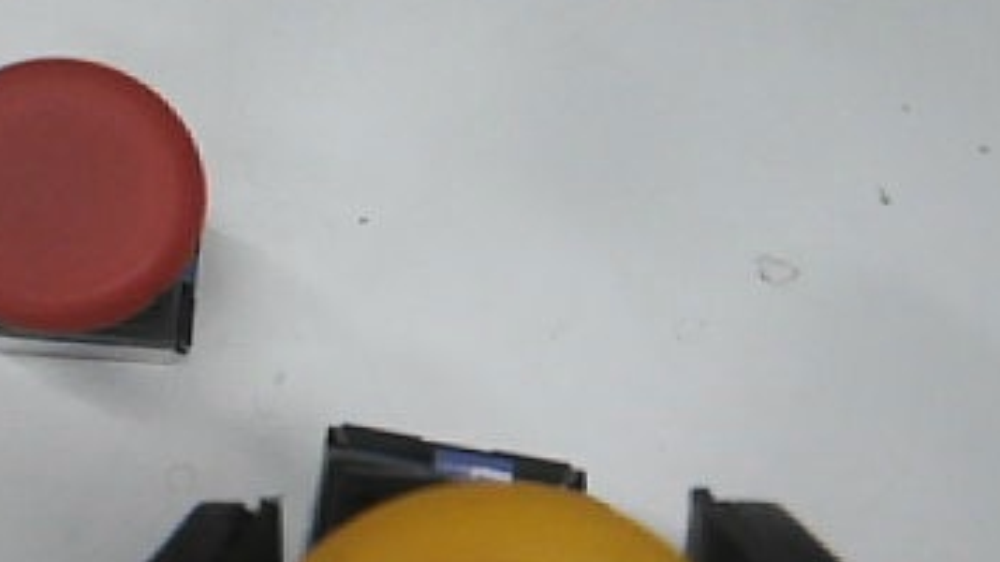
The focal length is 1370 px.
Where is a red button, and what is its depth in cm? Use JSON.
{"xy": [60, 178], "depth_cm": 18.5}
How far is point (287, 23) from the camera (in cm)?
27.3
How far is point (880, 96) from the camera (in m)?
0.30
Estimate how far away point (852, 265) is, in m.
0.29
